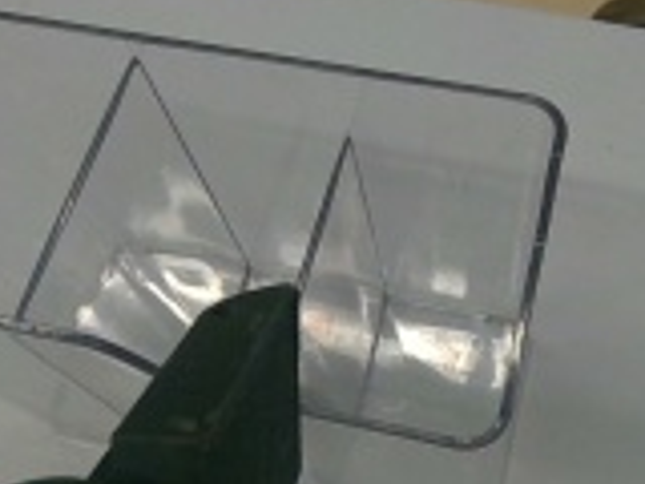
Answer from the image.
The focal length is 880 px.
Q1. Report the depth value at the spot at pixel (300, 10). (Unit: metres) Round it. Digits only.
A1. 0.31

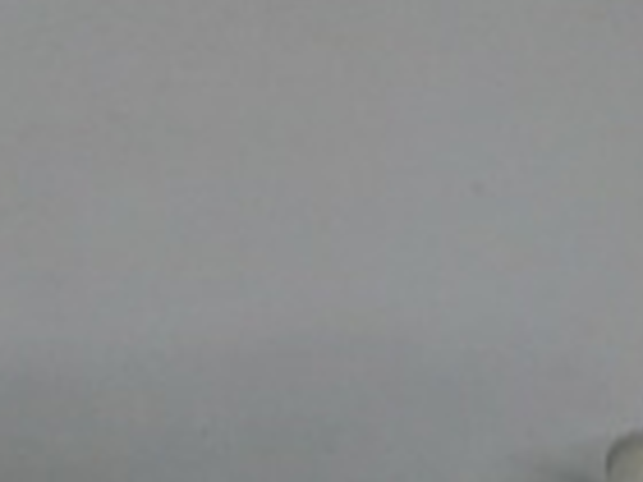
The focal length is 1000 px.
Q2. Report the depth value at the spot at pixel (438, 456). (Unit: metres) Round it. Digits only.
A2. 0.19

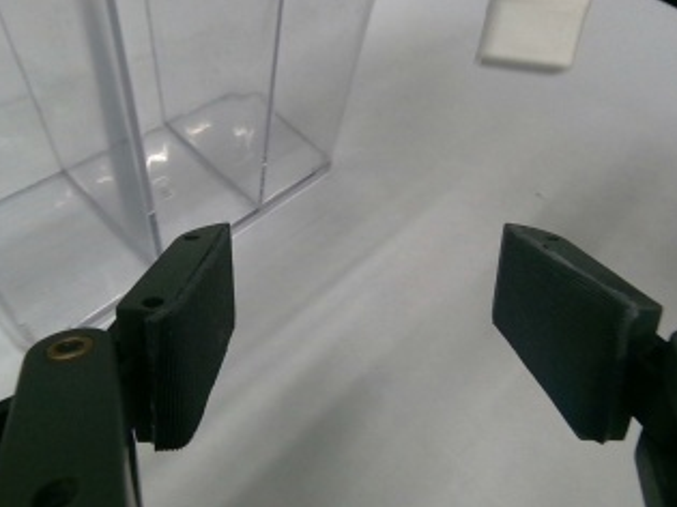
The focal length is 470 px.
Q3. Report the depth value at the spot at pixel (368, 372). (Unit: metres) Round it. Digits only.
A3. 0.15

